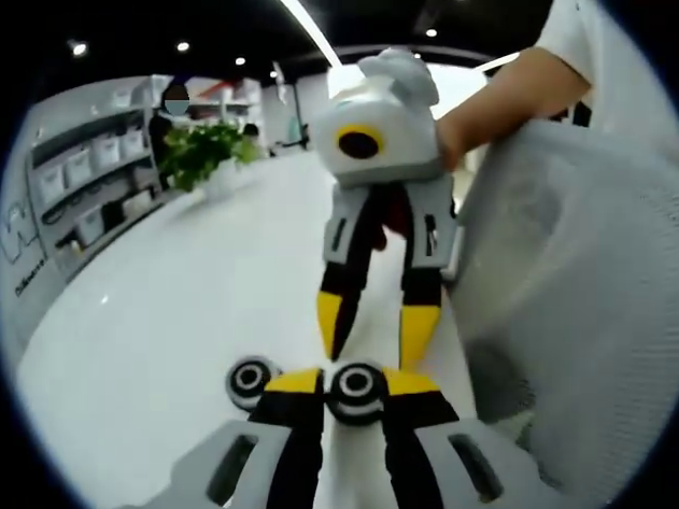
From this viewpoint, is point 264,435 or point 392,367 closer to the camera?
point 264,435

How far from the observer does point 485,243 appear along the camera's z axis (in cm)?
19.8

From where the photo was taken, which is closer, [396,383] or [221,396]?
[396,383]

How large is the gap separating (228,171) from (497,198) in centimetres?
76.4

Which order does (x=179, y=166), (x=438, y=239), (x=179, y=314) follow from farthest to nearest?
(x=179, y=166), (x=179, y=314), (x=438, y=239)

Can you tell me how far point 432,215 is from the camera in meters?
0.132

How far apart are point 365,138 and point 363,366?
0.135 meters

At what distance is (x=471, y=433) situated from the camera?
0.045 m

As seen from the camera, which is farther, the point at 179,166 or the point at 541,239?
the point at 179,166

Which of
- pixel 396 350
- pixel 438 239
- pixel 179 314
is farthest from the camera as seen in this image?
pixel 179 314

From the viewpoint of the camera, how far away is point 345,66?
148.54 inches

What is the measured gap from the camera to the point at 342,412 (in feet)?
0.356

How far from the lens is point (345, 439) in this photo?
0.343ft

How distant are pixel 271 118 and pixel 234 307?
16.831 ft

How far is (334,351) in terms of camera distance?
5.85 inches

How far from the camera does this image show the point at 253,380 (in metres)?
0.129

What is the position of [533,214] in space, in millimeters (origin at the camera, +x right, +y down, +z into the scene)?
(166, -36, 143)

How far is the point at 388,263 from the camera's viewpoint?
258 mm

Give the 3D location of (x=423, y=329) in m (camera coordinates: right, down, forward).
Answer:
(0.047, 0.042, 0.119)

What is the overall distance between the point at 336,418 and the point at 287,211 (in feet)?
1.336

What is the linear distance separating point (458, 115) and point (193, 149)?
0.713 metres

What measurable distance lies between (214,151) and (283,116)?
4.463 m

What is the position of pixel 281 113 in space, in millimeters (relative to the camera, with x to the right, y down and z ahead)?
(-1252, -3005, 4108)
